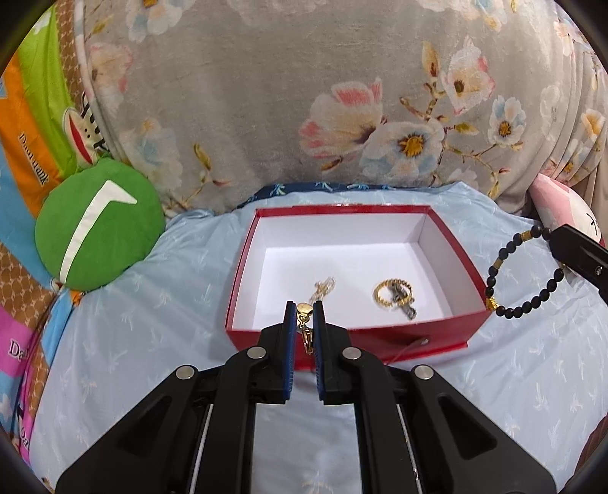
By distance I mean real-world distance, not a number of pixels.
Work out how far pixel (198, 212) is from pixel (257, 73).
36.8 cm
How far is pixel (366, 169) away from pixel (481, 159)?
35.0 cm
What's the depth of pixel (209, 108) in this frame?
37.6 cm
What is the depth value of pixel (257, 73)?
33.6 cm
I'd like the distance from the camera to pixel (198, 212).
55.9 cm
